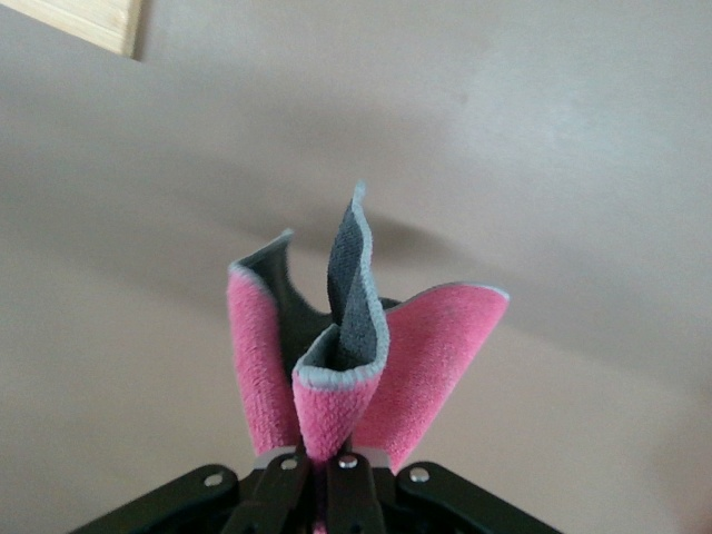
farther from camera (point (x=596, y=354) vs point (x=179, y=471)): point (x=179, y=471)
point (x=553, y=31) to point (x=179, y=471) dist: 70.0 centimetres
point (x=336, y=460) distance from viewpoint: 11.9 centimetres
point (x=553, y=31) depth from viewpoint: 36.7 centimetres
point (x=261, y=490) depth (from camera): 10.4 centimetres
point (x=358, y=447) distance from viewpoint: 14.1 centimetres
point (x=23, y=413) distance to camera: 62.9 centimetres
point-to-point distance point (x=23, y=413)–point (x=261, y=490): 72.3 centimetres
